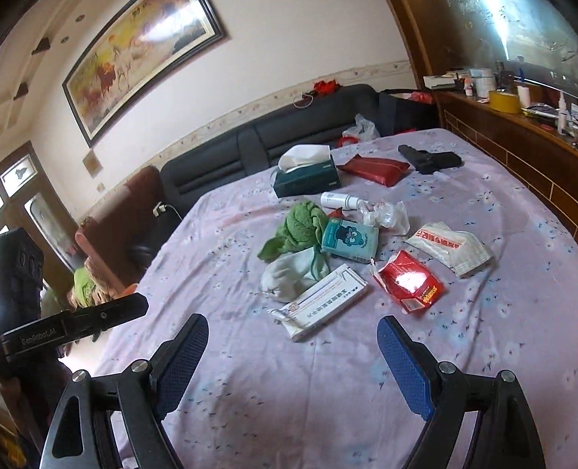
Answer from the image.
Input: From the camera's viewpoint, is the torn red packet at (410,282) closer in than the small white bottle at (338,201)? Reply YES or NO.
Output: YES
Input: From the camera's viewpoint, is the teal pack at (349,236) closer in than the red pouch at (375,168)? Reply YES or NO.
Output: YES
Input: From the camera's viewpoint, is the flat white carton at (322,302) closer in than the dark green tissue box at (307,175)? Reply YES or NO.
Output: YES
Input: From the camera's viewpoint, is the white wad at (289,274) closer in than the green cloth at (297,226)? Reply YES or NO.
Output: YES
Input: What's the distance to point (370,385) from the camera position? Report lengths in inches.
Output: 7.3
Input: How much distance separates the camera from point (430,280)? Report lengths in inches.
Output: 9.2
